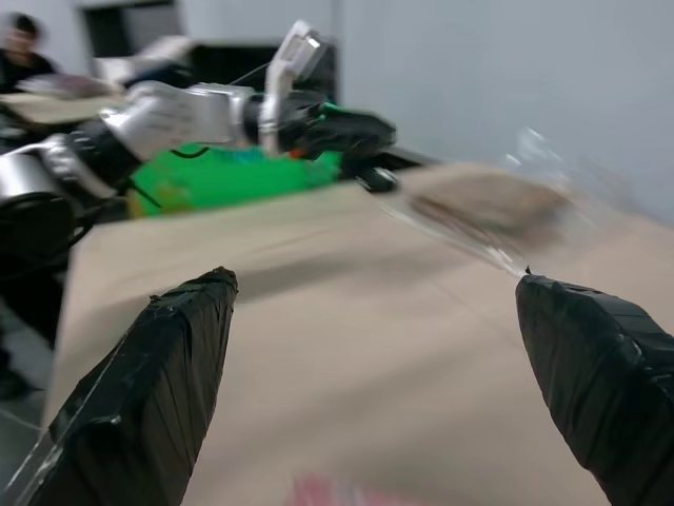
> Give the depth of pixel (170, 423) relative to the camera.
63 mm.
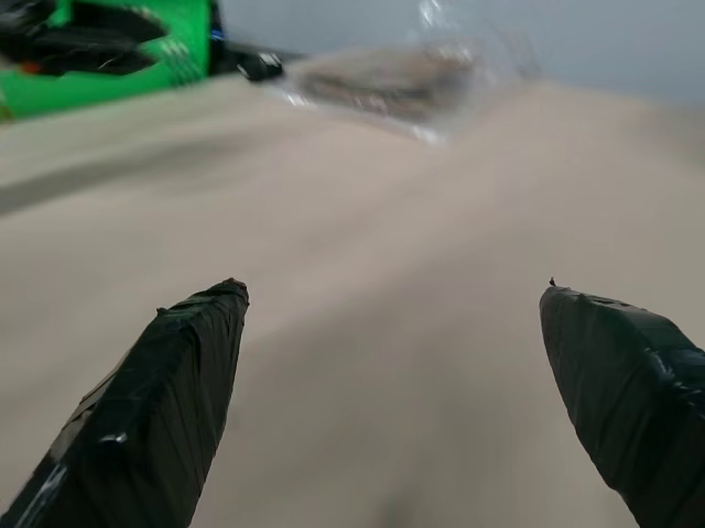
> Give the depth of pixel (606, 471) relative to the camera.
73 mm.
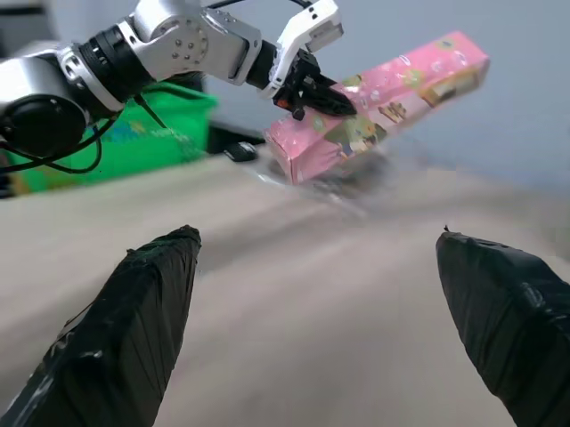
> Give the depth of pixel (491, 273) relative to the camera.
72 mm.
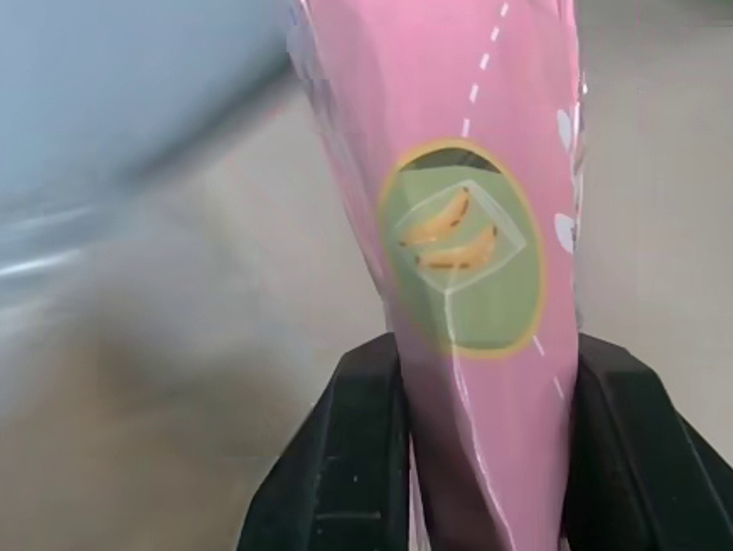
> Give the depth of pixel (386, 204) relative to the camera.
70 mm.
